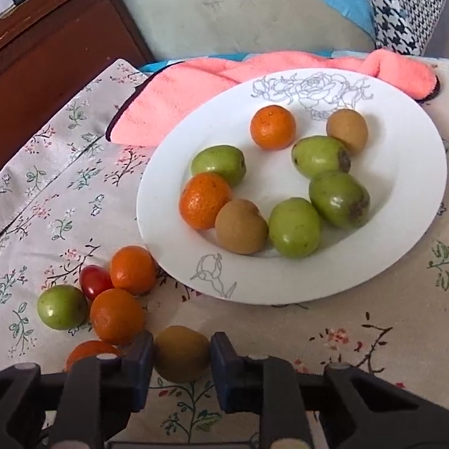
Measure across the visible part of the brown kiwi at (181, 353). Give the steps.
True size ≈ 2.3 cm
Edges: (181, 326), (181, 384)
Size in the image = 384 - 326 = 58 px
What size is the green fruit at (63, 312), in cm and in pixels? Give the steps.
True size ≈ 2.9 cm
Edges: (56, 285), (69, 330)
Size in the image = √((69 - 56)² + (330 - 285)²) = 47 px
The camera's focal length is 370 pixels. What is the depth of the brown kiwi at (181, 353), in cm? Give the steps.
Distance = focal length · true size / size in the image = 370 · 2.3 / 58 = 14.7 cm
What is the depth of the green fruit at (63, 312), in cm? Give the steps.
Distance = focal length · true size / size in the image = 370 · 2.9 / 47 = 22.8 cm
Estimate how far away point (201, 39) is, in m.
0.431
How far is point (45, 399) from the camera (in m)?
0.086
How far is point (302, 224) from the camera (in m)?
0.174
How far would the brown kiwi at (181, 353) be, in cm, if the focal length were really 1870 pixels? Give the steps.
Distance = focal length · true size / size in the image = 1870 · 2.3 / 58 = 74.2 cm
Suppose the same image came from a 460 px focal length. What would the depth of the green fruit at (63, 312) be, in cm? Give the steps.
Distance = focal length · true size / size in the image = 460 · 2.9 / 47 = 28.4 cm
